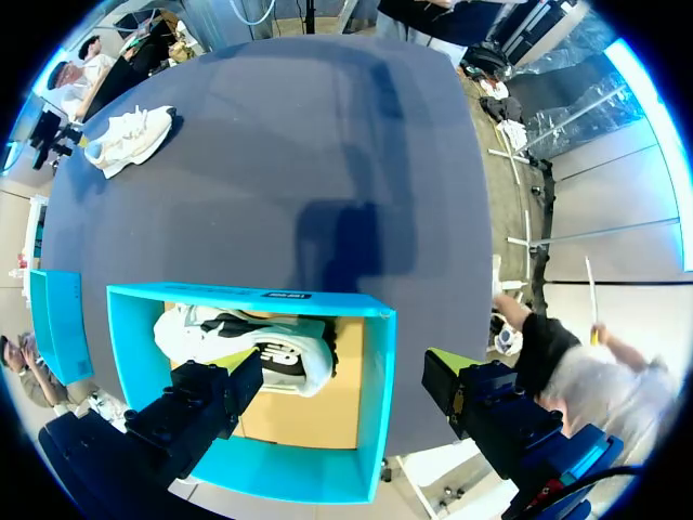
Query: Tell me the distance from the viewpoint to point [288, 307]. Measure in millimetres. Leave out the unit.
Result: 197
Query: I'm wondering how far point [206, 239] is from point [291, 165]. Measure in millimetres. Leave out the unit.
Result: 189
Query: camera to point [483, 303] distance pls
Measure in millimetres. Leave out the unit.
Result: 356
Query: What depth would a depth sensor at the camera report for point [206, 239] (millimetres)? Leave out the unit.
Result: 331
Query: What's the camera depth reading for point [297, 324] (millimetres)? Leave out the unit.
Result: 302
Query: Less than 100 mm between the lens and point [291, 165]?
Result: Nope.
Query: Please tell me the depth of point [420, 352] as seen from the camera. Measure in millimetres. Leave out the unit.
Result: 345
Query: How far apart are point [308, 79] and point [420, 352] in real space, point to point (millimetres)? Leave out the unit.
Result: 562
